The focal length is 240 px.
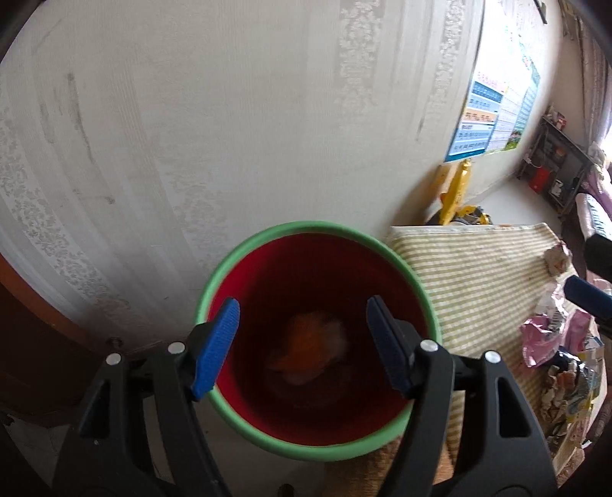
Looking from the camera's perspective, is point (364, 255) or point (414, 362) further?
point (364, 255)

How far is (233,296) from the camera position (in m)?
0.262

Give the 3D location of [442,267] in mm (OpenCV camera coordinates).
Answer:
(189, 36, 281)

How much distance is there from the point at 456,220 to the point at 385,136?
0.581 metres

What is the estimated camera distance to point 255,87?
0.791 feet

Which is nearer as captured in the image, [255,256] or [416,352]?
[416,352]

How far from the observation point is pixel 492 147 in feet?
2.485

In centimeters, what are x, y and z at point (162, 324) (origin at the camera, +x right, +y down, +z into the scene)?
(-34.3, 20.3, 47.2)

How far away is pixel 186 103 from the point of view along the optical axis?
213 millimetres

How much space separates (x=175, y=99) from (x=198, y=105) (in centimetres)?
3.1

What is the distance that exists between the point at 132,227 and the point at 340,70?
1.249 ft

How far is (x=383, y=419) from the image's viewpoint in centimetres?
15.7

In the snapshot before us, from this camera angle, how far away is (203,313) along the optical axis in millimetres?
203

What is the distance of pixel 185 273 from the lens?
0.405 meters

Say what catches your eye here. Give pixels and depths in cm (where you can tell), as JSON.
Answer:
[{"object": "orange wrapper", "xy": [310, 344]}, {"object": "bin", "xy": [318, 275], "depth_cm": 31.9}, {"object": "striped table", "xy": [471, 275], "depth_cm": 27.3}]

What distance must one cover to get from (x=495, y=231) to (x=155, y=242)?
0.599 metres

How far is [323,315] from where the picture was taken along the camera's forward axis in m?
0.359

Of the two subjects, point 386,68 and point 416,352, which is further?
point 386,68
